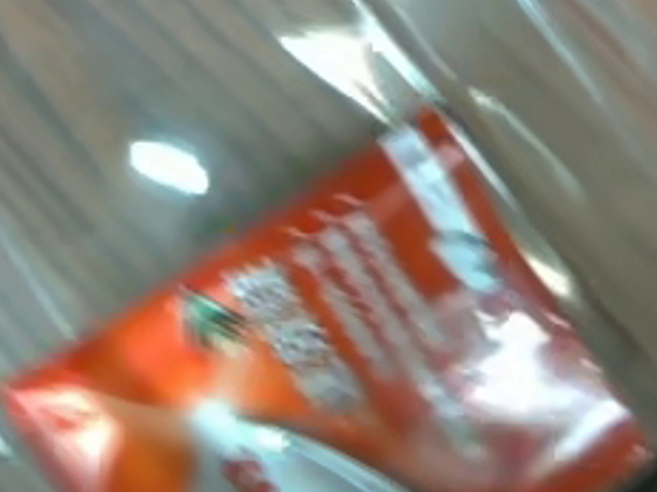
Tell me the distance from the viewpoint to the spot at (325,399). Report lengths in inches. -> 6.1 inches
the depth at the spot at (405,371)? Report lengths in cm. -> 15.5 centimeters
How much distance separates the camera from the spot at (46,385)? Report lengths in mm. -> 153 millimeters
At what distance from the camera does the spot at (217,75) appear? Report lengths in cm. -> 18.7 centimeters
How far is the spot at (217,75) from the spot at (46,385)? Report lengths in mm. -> 71 millimeters
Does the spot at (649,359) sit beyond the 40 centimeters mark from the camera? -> no
